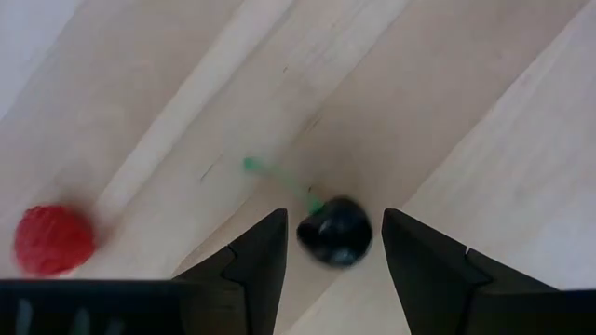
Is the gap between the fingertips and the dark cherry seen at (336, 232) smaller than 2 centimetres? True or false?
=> True.
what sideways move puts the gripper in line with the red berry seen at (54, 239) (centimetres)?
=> 9.5 left
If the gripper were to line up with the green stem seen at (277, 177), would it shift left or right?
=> left
